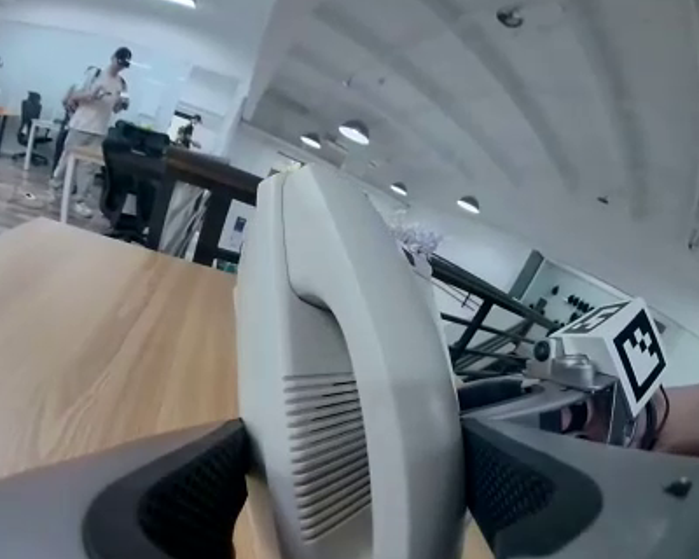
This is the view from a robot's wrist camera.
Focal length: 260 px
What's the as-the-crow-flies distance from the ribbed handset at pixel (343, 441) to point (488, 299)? approximately 1.49 m
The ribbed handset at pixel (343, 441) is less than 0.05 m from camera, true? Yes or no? no
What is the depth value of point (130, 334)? approximately 0.33 m
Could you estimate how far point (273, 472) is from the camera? approximately 0.08 m
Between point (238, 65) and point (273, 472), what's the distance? approximately 5.64 m
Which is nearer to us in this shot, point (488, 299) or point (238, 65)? point (488, 299)
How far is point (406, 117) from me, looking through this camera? approximately 4.70 m
